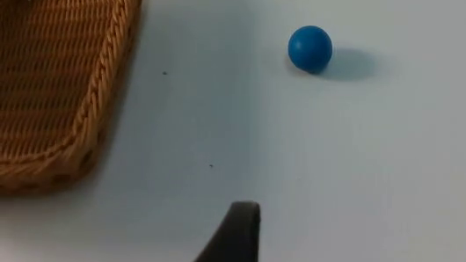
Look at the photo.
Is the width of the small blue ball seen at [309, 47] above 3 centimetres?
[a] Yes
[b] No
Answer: [a] Yes
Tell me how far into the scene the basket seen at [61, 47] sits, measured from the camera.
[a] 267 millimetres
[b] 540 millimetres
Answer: [b] 540 millimetres
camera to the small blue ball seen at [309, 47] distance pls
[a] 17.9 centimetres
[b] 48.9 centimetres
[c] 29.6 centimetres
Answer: [b] 48.9 centimetres
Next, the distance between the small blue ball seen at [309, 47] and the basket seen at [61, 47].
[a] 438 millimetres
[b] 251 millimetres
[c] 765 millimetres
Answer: [b] 251 millimetres
